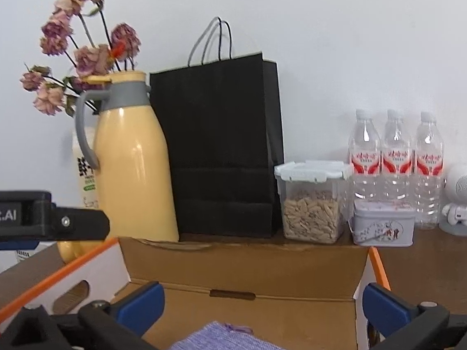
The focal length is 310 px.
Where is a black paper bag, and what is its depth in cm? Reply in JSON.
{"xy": [217, 111], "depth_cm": 52.7}
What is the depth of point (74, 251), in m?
0.43
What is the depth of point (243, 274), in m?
0.36
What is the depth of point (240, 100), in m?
0.50
